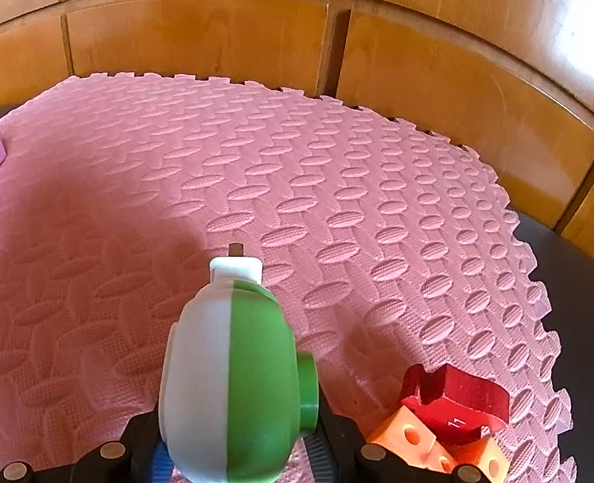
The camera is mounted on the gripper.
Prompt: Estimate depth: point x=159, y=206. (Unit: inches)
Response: Somewhere near 7.5 in.

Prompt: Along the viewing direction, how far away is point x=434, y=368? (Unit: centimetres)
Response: Roughly 14.8 cm from the viewpoint.

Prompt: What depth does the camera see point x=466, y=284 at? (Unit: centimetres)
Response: Close to 19.6 cm.

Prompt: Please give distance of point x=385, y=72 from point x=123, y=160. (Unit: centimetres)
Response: Best guess: 30.1 cm.

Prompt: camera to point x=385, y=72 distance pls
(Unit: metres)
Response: It's 0.351 m away.

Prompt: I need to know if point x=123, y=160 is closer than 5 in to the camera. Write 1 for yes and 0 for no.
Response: 0

